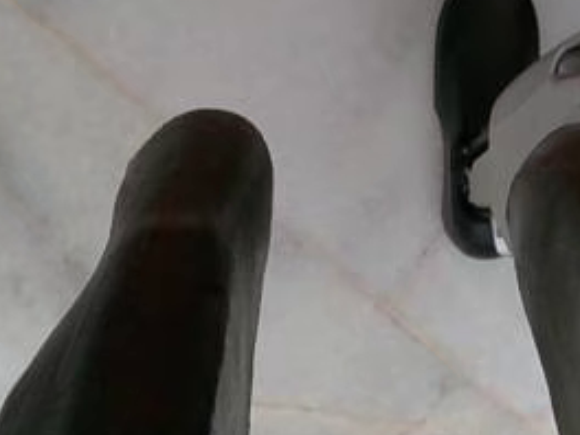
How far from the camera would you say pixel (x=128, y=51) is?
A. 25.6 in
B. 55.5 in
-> A
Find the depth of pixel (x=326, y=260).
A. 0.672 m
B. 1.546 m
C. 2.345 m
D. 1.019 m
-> A
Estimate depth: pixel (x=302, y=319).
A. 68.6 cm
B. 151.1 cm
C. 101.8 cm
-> A
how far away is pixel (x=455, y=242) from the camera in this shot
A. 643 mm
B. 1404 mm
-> A
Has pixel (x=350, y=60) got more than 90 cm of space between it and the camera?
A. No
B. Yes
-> A
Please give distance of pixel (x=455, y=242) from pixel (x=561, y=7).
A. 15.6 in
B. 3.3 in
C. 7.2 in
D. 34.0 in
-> C
